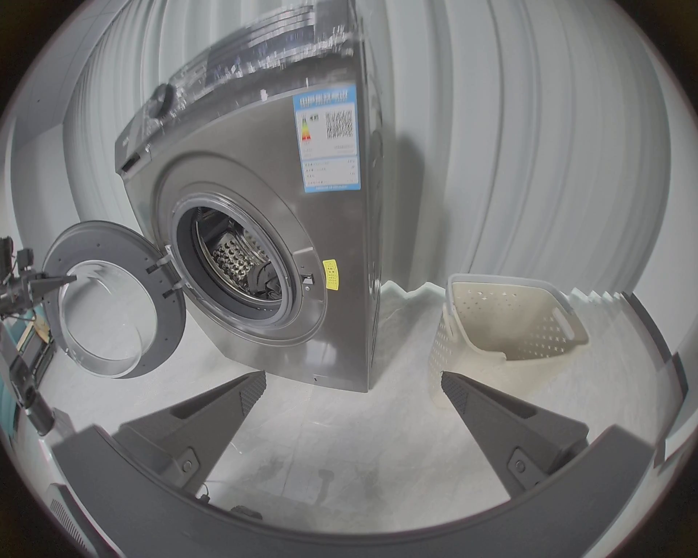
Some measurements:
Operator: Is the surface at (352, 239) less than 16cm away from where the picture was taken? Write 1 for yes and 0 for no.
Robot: 0
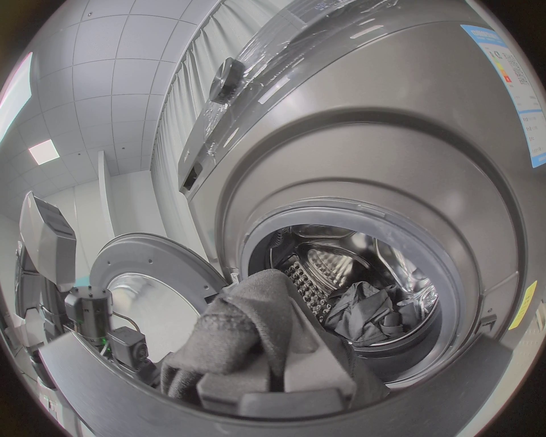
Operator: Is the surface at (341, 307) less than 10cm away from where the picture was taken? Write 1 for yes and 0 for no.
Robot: 0
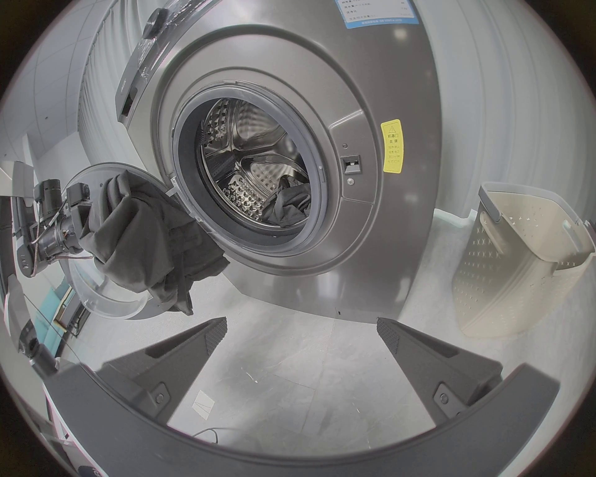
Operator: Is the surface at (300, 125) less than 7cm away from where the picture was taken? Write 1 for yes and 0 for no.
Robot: 0
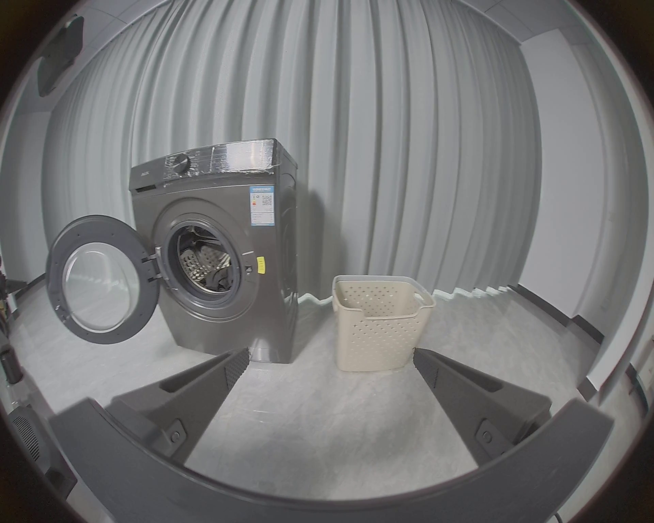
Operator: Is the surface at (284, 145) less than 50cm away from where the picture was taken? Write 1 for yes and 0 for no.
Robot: 0
